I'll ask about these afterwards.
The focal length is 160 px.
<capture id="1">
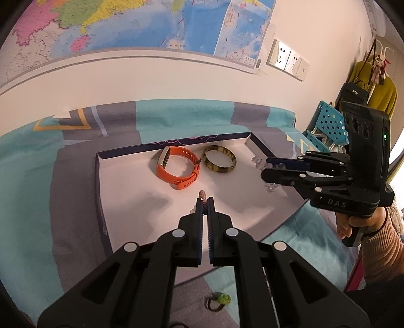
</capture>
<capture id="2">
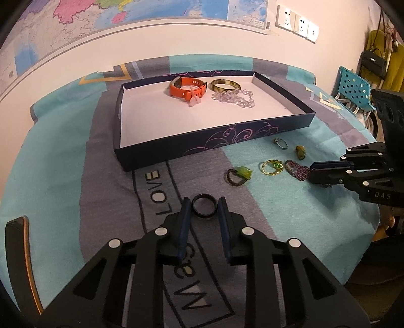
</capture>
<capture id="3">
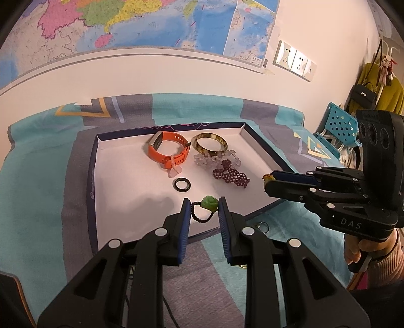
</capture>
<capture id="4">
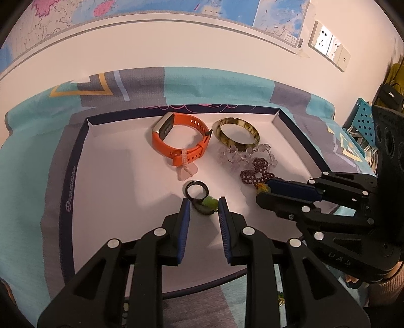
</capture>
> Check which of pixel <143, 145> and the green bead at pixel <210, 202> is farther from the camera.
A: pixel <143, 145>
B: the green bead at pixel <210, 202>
A
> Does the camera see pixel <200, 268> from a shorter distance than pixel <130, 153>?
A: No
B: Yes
B
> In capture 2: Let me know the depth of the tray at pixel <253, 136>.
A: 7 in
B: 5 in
A
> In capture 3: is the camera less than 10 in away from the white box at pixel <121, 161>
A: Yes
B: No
A
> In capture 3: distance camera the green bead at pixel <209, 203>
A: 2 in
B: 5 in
B
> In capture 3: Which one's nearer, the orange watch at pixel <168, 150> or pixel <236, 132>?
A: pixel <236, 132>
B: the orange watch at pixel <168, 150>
B
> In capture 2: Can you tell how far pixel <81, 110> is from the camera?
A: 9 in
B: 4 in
A
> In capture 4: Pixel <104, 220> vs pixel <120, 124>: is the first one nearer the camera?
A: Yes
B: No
A
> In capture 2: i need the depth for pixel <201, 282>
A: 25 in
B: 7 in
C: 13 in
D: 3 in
D
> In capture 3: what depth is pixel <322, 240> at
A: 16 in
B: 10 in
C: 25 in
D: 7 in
D
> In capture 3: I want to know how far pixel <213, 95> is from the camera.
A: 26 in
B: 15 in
B
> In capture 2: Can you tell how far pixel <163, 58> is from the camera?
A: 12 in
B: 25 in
A
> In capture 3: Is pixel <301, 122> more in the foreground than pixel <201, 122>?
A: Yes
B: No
B
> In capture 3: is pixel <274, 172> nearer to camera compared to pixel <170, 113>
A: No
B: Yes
B
